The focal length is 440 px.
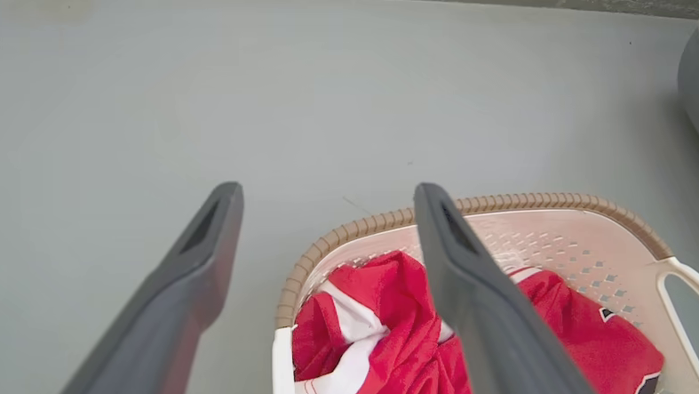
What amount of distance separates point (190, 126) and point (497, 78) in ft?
1.23

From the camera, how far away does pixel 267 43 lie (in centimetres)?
48.8

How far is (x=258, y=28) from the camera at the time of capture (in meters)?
0.49

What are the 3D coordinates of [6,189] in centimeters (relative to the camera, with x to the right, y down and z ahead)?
(-29.7, -0.6, 35.1)

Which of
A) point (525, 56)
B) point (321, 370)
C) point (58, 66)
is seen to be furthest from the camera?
point (525, 56)

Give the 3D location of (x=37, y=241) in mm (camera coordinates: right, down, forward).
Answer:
(-258, 37, 341)

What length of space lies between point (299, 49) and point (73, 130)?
255 mm

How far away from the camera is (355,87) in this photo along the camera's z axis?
491 millimetres

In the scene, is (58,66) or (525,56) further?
(525,56)

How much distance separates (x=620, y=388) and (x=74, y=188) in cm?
45.2

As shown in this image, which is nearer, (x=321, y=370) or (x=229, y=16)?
(x=321, y=370)

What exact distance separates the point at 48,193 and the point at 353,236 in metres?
0.28

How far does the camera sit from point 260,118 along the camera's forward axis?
44.3 centimetres

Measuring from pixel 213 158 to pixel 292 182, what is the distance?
0.262 feet

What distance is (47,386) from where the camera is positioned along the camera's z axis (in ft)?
1.00

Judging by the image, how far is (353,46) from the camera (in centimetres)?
51.6

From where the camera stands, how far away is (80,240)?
35.0cm

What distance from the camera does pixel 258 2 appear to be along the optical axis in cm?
51.2

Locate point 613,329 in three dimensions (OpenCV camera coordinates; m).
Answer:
(0.197, 0.099, 0.343)

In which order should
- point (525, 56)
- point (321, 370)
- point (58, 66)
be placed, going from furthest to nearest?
point (525, 56), point (58, 66), point (321, 370)

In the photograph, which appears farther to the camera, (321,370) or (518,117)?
(518,117)

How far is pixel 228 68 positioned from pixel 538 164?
0.36m

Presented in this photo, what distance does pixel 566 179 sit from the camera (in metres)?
0.50
